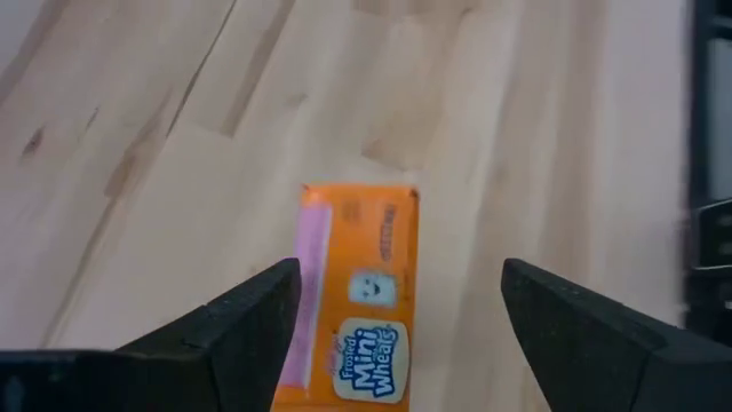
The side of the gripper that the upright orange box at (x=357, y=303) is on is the left.
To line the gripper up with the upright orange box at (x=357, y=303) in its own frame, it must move 0.2 in down.
